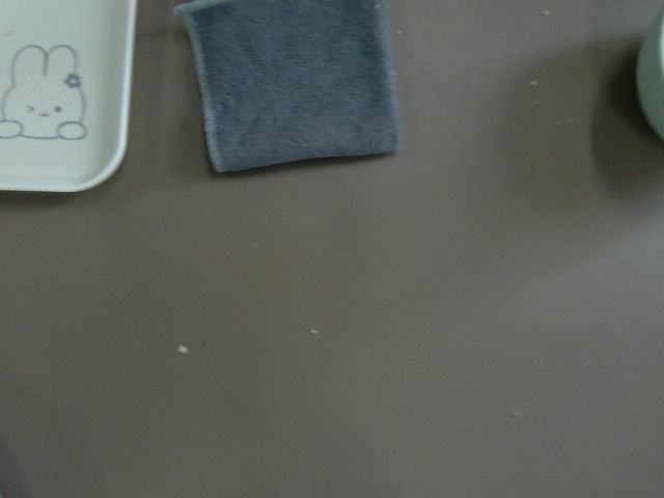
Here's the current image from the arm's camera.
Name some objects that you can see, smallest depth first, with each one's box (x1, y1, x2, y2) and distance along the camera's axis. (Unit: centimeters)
gray cloth: [177, 0, 400, 171], 30.9 cm
white plastic tray: [0, 0, 137, 192], 31.1 cm

